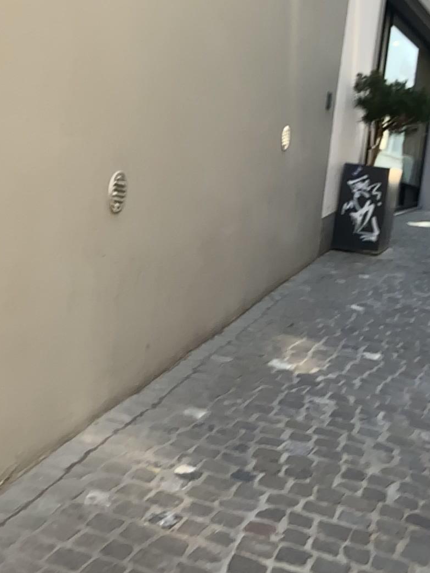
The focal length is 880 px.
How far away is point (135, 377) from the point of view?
364 centimetres

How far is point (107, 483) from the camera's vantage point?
2.75m

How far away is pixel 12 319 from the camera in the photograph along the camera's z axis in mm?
2587

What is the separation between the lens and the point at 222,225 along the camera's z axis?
4.54 m

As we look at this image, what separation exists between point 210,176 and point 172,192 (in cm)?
51

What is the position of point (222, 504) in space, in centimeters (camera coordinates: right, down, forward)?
(2, 66, 270)

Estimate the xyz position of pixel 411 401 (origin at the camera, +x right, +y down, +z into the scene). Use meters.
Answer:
(0.84, 0.49, 3.80)

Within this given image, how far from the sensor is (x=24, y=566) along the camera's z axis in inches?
88.8

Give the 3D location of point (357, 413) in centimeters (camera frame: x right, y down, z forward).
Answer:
(58, 52, 360)

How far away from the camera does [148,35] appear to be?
3.24 metres

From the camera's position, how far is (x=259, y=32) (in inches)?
188

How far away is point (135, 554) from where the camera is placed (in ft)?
7.79

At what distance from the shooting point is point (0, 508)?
8.27ft

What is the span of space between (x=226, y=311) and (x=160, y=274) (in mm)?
1086
